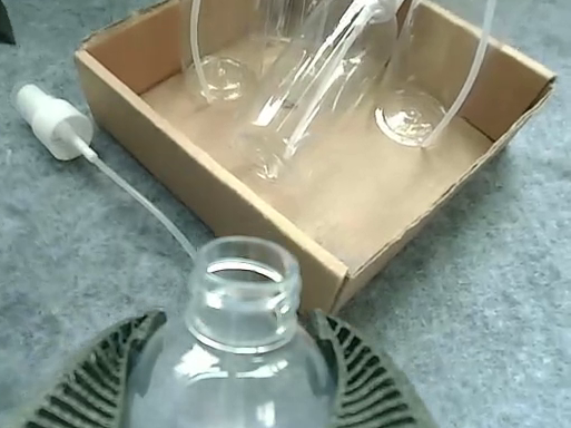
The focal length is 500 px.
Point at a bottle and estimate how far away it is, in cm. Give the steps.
Pixel: (230, 383)
Edge pixels: (135, 366), (327, 366)
Span in the image = 327 - 135 = 192 px
Real span ≈ 4.1 cm
Depth = focal length · real span / span in the image = 500 · 4.1 / 192 = 10.7 cm
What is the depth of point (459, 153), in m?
0.250
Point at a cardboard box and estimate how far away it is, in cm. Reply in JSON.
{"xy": [368, 204], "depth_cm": 23.1}
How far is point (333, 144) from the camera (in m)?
0.250
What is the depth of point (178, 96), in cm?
26.4
